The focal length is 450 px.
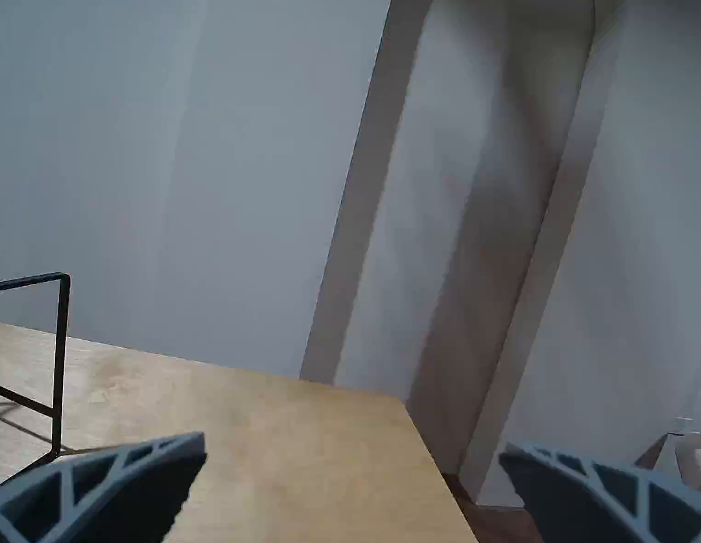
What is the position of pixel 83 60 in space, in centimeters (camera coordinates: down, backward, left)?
(-66.7, -132.1, 82.6)

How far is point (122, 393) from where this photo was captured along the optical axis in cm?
41.5

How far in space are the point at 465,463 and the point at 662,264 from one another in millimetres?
1107

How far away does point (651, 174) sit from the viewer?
1.526 m

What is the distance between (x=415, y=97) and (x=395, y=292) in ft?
2.213

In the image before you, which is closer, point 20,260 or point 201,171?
point 201,171

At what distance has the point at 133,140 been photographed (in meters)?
1.391

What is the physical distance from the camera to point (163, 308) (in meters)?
1.329

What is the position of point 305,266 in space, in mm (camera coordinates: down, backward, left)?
(-19, -1372, 137)

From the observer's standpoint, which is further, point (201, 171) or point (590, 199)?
point (590, 199)

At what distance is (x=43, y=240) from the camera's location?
139.0 centimetres

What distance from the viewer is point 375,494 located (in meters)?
0.359

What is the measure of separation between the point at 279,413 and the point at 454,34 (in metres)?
1.488

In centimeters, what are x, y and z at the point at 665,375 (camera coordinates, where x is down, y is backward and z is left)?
(41.8, -171.2, -131.4)

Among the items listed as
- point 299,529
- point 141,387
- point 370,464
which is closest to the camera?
point 299,529

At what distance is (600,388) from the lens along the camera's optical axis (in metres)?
1.651

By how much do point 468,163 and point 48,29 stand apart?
56.85 inches

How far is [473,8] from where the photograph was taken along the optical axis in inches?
59.34

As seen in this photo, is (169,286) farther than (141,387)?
Yes

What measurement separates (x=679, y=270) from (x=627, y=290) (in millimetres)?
261

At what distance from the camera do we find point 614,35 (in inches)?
57.53

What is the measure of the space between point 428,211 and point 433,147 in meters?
0.220

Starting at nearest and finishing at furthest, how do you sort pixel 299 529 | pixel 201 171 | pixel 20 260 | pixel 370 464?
1. pixel 299 529
2. pixel 370 464
3. pixel 201 171
4. pixel 20 260
